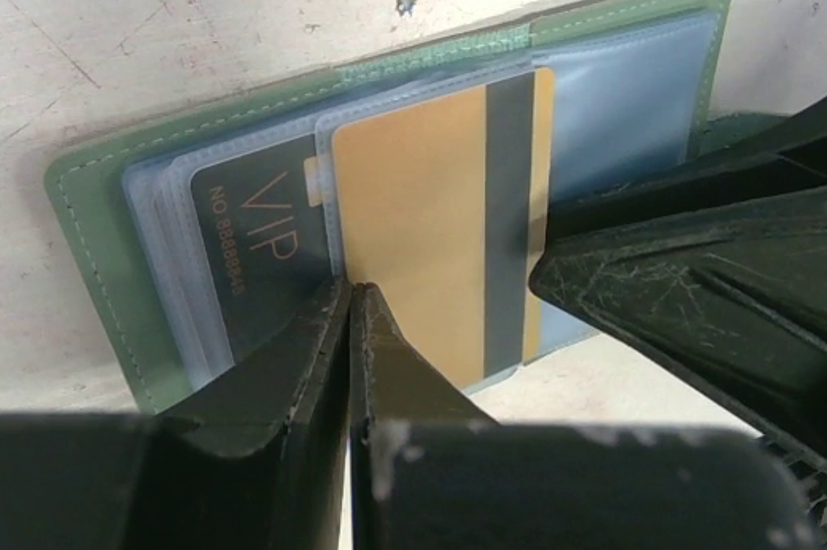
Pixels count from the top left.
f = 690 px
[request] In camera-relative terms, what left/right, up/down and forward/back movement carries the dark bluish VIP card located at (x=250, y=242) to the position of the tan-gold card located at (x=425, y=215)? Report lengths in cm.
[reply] 3.6 to the right, 0.5 up, 1.6 forward
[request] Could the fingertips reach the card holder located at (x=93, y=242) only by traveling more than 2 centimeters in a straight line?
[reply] Yes
